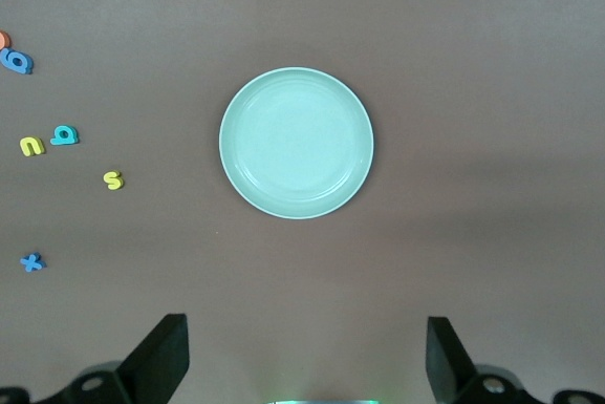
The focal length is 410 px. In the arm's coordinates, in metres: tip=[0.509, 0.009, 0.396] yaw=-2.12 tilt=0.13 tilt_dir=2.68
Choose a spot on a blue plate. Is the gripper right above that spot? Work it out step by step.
Blue plate: at (297, 131)
Where the gripper would land: (323, 151)
Offset right in the image ≈ -0.034 m
Offset up in the image ≈ 0.029 m
Image right, in the arm's axes = (cos(yaw), sin(yaw)) = (cos(-2.12), sin(-2.12)) = (-0.522, -0.853)
Image up, in the arm's axes = (-sin(yaw), cos(yaw)) = (0.853, -0.522)
Move = offset right * image right + offset up * image up = -0.034 * (-0.522, -0.853) + 0.029 * (0.853, -0.522) = (0.042, 0.014) m
Goal = tip + move = (0.509, 0.009) + (0.042, 0.014) = (0.551, 0.023) m
Distance to move = sqrt(0.042^2 + 0.014^2) = 0.044 m
Lined up (within 0.02 m)? 0.044 >= 0.02, so no
